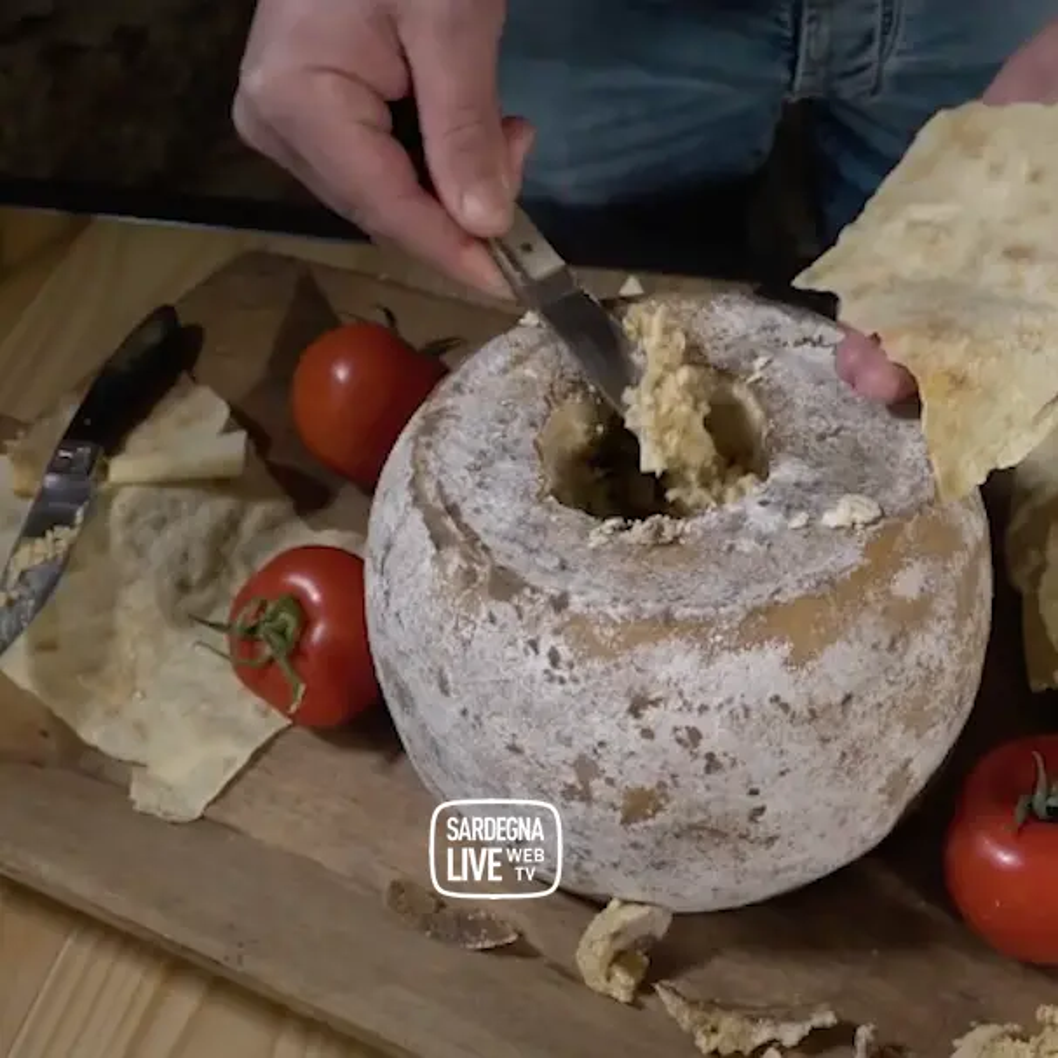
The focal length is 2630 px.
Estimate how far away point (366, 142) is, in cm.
76.9
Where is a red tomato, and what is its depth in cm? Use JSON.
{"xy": [305, 637], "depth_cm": 83.4}
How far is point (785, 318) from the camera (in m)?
0.783
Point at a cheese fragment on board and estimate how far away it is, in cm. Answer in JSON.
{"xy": [619, 947], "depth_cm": 77.8}
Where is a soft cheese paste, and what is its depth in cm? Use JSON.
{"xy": [678, 417], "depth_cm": 74.6}
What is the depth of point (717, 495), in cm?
75.1
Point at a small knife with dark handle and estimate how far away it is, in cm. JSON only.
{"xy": [567, 309], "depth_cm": 76.3}
